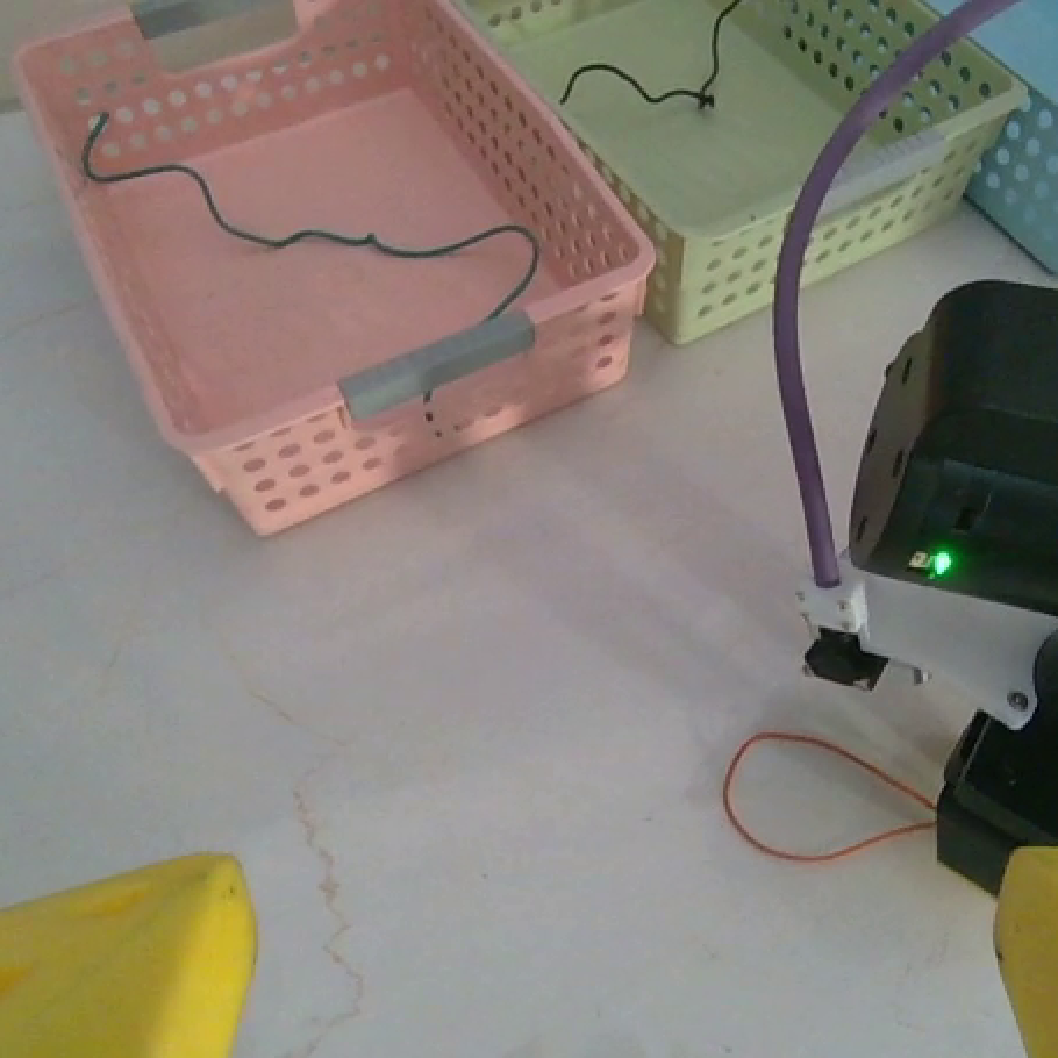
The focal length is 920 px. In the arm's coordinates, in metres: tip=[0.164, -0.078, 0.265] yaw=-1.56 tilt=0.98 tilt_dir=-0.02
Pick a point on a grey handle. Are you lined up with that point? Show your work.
Grey handle: pixel (415, 373)
Going straight down, the gripper lands at: (606, 1032)
Offset right in the picture ~ -0.073 m
Offset up in the picture ~ 0.219 m
Picture right, in the arm's axes = (cos(yaw), sin(yaw)) = (cos(-1.56), sin(-1.56)) = (0.011, -1.000)
Picture up, in the arm's axes = (-sin(yaw), cos(yaw)) = (1.000, 0.011)
Move = offset right * picture right + offset up * picture up = -0.073 * (0.011, -1.000) + 0.219 * (1.000, 0.011) = (0.218, 0.075) m
Goal = tip + move = (0.164, -0.078) + (0.218, 0.075) = (0.382, -0.003) m
Distance to move = sqrt(0.218**2 + 0.075**2) = 0.231 m
Lined up (within 0.02 m)? 0.231 >= 0.02, so no
